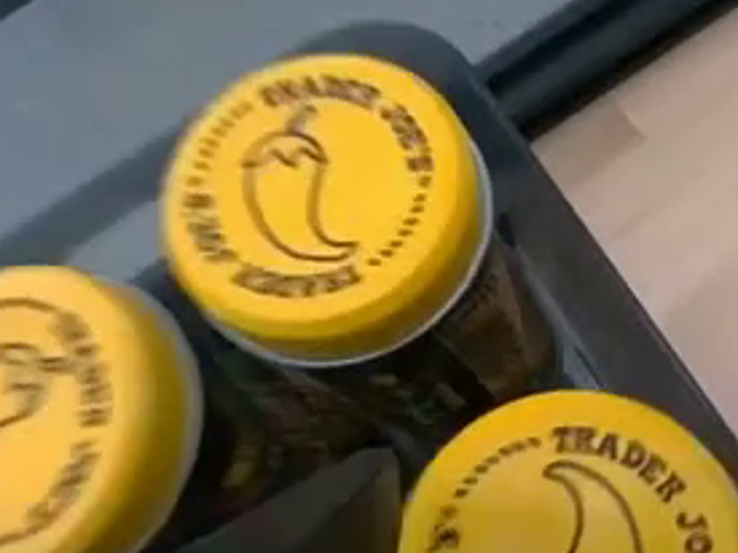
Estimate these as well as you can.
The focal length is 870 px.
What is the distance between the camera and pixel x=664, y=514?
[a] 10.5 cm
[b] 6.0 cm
a
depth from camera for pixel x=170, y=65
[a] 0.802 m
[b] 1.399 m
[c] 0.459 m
b
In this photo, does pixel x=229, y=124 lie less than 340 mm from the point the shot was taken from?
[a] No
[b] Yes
b
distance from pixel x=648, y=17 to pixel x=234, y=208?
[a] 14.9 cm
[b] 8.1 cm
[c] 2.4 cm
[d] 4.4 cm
a
